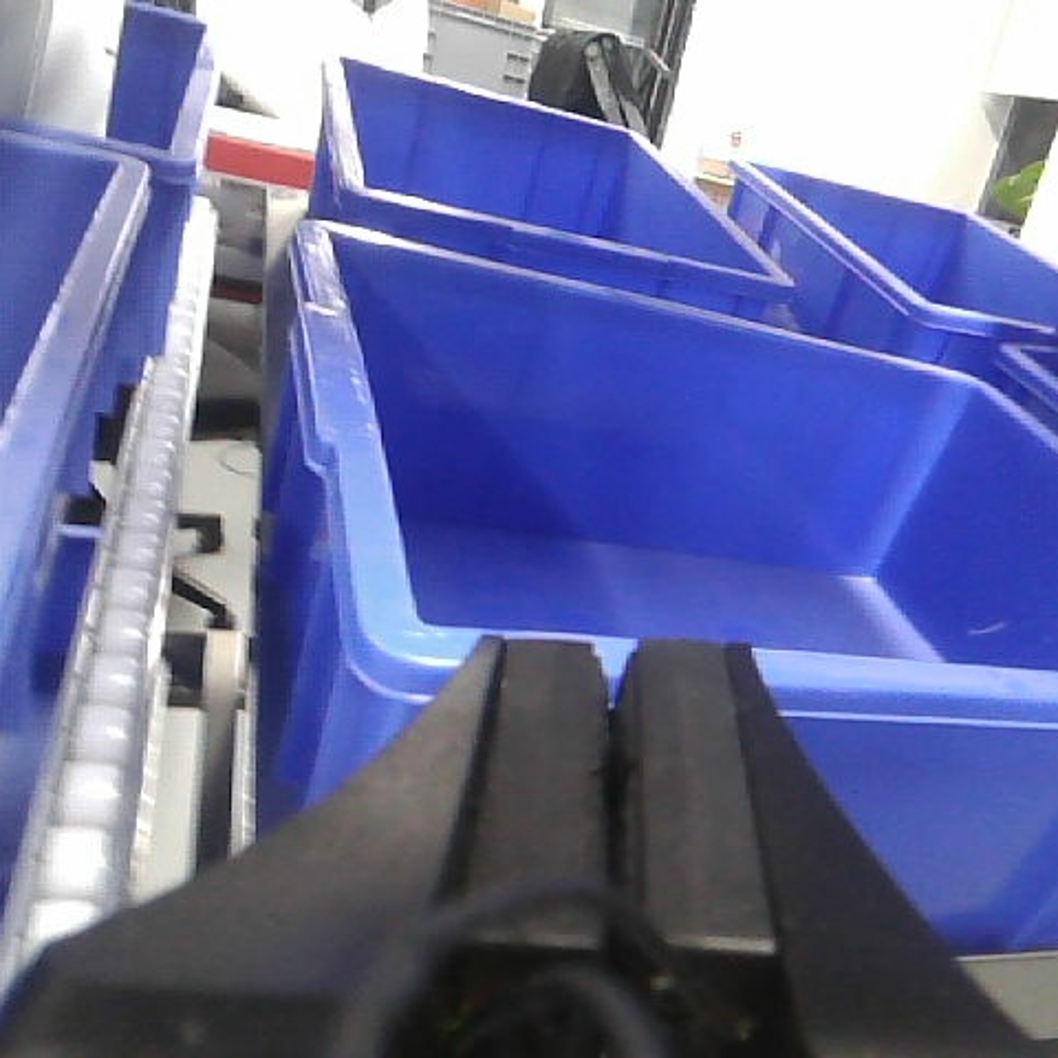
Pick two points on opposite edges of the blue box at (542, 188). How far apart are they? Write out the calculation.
Real size ≈ 35.5 cm
Endpoints: (322, 134), (746, 239)
Size in the image = sqrt((746 - 322)^2 + (239 - 134)^2) = 437 px
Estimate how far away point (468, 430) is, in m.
0.646
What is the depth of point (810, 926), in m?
0.074
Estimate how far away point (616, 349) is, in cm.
65.3
